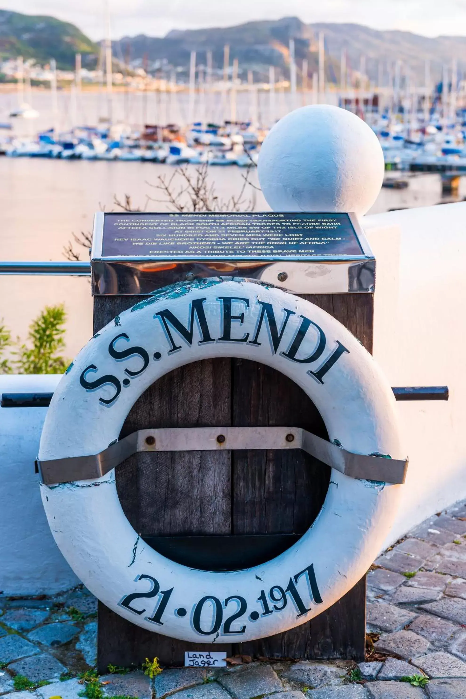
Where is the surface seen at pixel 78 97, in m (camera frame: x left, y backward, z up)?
(15.83, -77.31, 25.84)

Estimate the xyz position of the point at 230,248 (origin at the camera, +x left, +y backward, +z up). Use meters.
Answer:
(0.01, -2.00, 0.27)

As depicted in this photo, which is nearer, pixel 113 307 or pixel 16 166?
pixel 113 307

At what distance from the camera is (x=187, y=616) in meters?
1.90

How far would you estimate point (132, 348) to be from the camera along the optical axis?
1832 millimetres

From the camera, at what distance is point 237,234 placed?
2.09m

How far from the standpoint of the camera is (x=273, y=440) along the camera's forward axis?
205cm

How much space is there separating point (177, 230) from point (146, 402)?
499 millimetres

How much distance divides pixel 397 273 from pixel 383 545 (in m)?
0.91

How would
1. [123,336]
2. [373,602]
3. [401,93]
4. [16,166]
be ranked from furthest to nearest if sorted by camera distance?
1. [401,93]
2. [16,166]
3. [373,602]
4. [123,336]

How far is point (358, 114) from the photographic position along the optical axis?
60.6m

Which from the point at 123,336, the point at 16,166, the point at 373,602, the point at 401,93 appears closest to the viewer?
the point at 123,336

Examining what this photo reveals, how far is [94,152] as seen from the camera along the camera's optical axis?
2224 inches

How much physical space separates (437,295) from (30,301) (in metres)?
10.3

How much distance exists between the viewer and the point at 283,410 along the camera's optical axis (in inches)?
80.4

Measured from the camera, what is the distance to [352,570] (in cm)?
194

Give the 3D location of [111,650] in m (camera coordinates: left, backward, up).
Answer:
(0.33, -2.07, -0.83)

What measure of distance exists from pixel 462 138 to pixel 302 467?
5869cm

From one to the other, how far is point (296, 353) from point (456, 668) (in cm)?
101

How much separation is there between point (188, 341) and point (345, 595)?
34.6 inches

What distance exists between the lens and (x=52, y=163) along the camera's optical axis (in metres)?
53.6

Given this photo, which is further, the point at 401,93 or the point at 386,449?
the point at 401,93
